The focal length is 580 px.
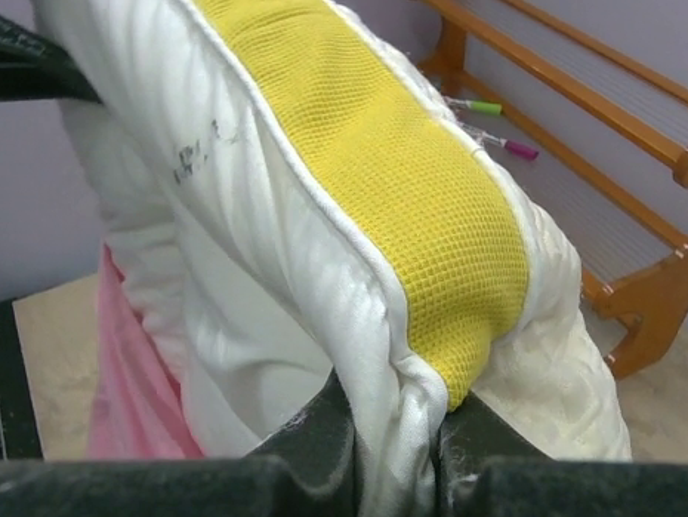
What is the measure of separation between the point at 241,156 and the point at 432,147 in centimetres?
4.3

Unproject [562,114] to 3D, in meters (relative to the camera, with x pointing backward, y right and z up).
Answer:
(-0.689, 0.265, 0.174)

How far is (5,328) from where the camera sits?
748 mm

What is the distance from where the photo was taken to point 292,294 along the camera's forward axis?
0.396 ft

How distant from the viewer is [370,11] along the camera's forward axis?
797mm

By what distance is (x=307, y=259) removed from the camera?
11.2cm

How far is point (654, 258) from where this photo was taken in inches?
21.72

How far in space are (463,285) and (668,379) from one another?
63.9 centimetres

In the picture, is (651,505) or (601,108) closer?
(651,505)

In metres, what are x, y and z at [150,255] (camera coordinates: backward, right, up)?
(-0.287, -0.091, 0.001)

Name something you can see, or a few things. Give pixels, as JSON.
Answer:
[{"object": "yellow band", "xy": [379, 178]}]

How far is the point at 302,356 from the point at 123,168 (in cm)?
14.5

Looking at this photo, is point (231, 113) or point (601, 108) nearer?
point (231, 113)

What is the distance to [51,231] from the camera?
0.785 metres

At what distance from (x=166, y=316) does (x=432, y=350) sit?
22.9cm

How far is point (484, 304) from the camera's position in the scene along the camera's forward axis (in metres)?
0.103

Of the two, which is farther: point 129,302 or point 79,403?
point 79,403

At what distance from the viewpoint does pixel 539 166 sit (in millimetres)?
691
